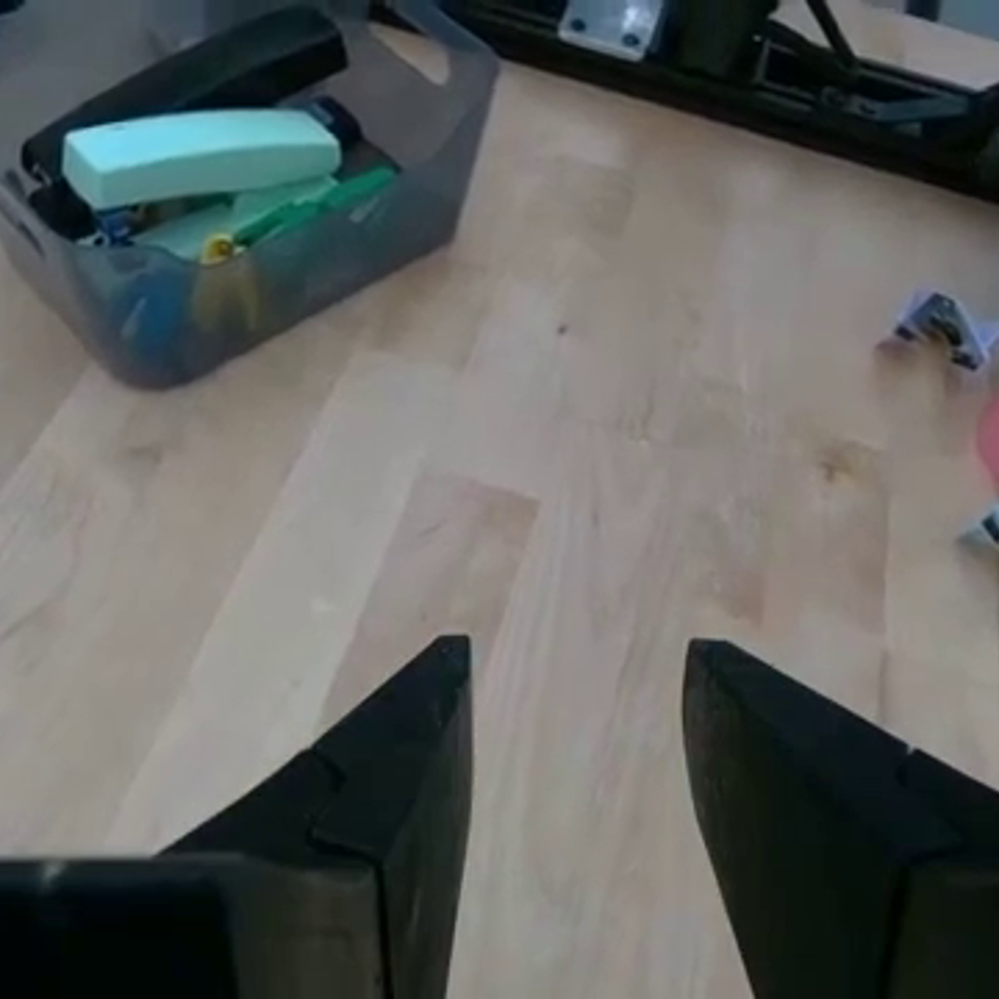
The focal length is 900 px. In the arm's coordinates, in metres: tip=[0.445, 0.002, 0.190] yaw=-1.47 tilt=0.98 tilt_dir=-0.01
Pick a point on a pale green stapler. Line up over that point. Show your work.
Pale green stapler: pixel (198, 148)
Where the gripper would land: (429, 946)
Offset right in the picture ≈ -0.108 m
Offset up in the picture ≈ 0.274 m
Picture right, in the arm's axes = (cos(yaw), sin(yaw)) = (cos(-1.47), sin(-1.47)) = (0.101, -0.995)
Picture up, in the arm's axes = (-sin(yaw), cos(yaw)) = (0.995, 0.101)
Move = offset right · picture right + offset up · picture up = -0.108 · (0.101, -0.995) + 0.274 · (0.995, 0.101) = (0.262, 0.135) m
Target = tip + move = (0.445, 0.002) + (0.262, 0.135) = (0.707, 0.137) m
Distance to move = √(0.262² + 0.135²) = 0.295 m
Lined up before moving (within 0.02 m)? 0.295 ≥ 0.02, so no
